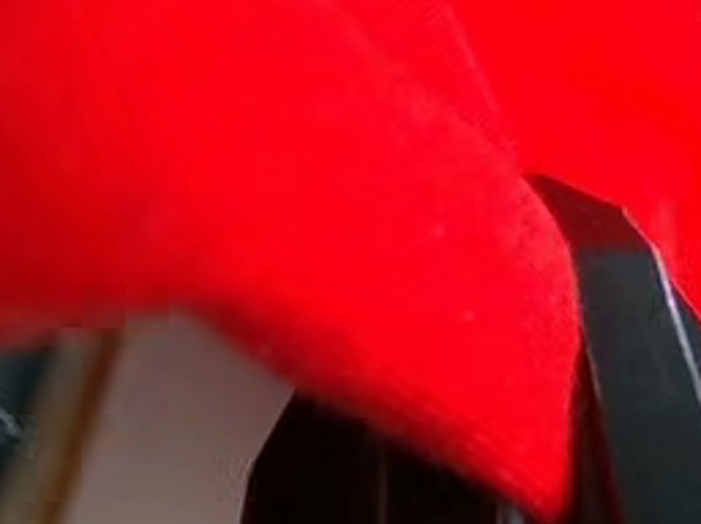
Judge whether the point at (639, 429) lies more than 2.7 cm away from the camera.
yes
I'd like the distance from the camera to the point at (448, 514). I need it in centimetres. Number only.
6.0
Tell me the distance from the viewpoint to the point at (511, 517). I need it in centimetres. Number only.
6.0
